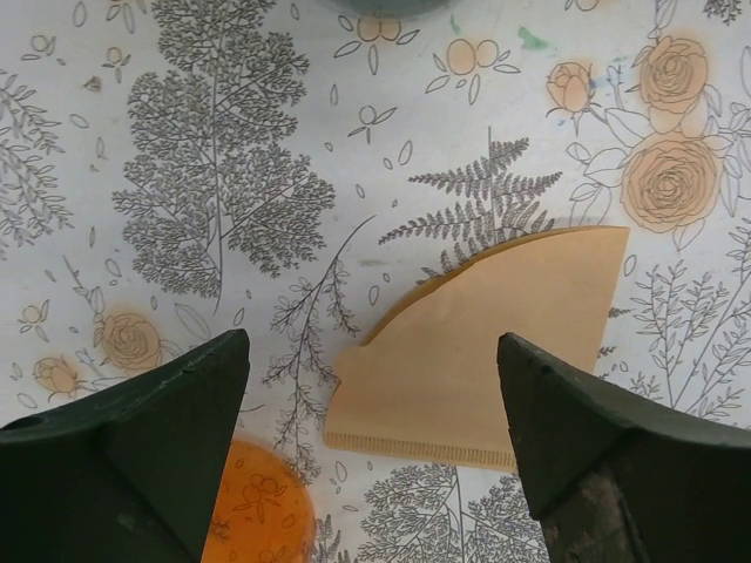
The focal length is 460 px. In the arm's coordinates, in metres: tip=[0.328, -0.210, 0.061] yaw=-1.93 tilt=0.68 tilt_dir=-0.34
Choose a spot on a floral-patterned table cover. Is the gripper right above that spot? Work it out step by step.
Floral-patterned table cover: at (262, 167)
Going straight down, the gripper lands at: (374, 309)
Error right in the image ≈ -0.046 m
Error up in the image ≈ 0.059 m
Image right, in the arm's axes = (cos(yaw), sin(yaw)) = (cos(-1.93), sin(-1.93)) = (-0.352, -0.936)
Image up, in the arm's axes = (-sin(yaw), cos(yaw)) = (0.936, -0.352)
Move = error right × image right + error up × image up = -0.046 × (-0.352, -0.936) + 0.059 × (0.936, -0.352) = (0.071, 0.022) m
Target = tip + move = (0.328, -0.210) + (0.071, 0.022) = (0.399, -0.188) m
Distance to move = √(0.071² + 0.022²) = 0.074 m
Lined up (within 0.02 m)? 0.074 ≥ 0.02, so no
